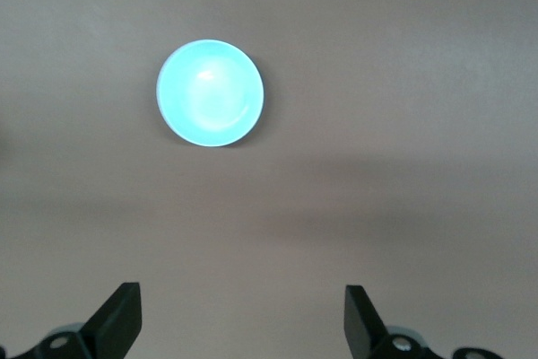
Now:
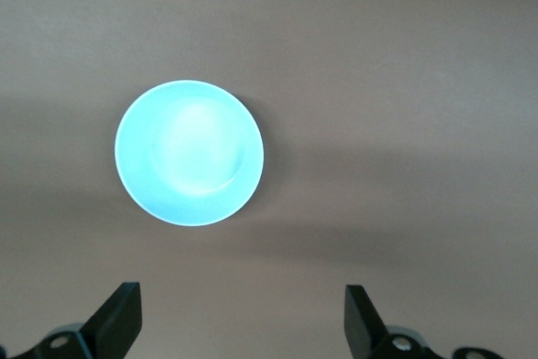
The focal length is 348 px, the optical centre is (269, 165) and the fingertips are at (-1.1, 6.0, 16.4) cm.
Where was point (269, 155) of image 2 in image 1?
[268, 100]
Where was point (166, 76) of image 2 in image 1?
[189, 41]
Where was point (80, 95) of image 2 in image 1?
[127, 58]
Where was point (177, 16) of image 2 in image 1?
out of view
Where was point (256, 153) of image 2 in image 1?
[258, 94]
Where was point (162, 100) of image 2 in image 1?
[189, 57]
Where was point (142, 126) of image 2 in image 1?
[175, 76]
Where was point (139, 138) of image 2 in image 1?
[173, 86]
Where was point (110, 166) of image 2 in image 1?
[152, 111]
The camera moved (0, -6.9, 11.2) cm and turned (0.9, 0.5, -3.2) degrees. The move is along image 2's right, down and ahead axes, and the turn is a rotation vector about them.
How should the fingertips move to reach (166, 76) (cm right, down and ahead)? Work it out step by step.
Match in image 1: (189, 41)
Lens distortion: small
Corrected for the turn = (189, 41) rotated by (-0.9, -0.5, 3.2) degrees = (193, 43)
Parallax in y = 43 − 76 = -33 px
Pixels from centre = 43 − 165 = -122 px
Depth = (focal length × move down − pixels from centre × move ahead) / parallax = (348 × (-6.9) − (-122) × 11.2) / (-33) = (-2401.2 − (-1366.4)) / (-33) = -1034.8 / (-33) = 31.4 cm
Right of the camera = (x − centre x) × depth / focal length = (166 − 269) × 31.4 / 348 = -9.3 cm
Down from the camera = (y − centre y) × depth / focal length = (76 − 165) × 31.4 / 348 = -8.0 cm
From the fingertips = (right, down, depth) − fingertips = (-9.3, -8.0, 31.4) − (-1.1, 6.0, 16.4) = (-8.2, -14.0, 15.0) cm
Between the fingers? no
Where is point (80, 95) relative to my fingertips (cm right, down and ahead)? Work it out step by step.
Match in image 1: (127, 58)
Lens distortion: small
Corrected for the turn = (127, 58) rotated by (-0.9, -0.5, 3.2) degrees = (130, 56)
Parallax in x = 130 − 80 = 50 px
Pixels from centre = 130 − 269 = -139 px
Depth = (focal length × move right − pixels from centre × move ahead) / parallax = (348 × 0 − (-139) × 11.2) / 50 = (0 − (-1556.8)) / 50 = 1556.8 / 50 = 31.1 cm
Right of the camera ≈ -17.0 cm
Down from the camera ≈ -6.3 cm
From the fingertips = (right, down, depth) − fingertips = (-17.0, -6.3, 31.1) − (-1.1, 6.0, 16.4) = (-15.9, -12.3, 14.7) cm
Between the fingers? no
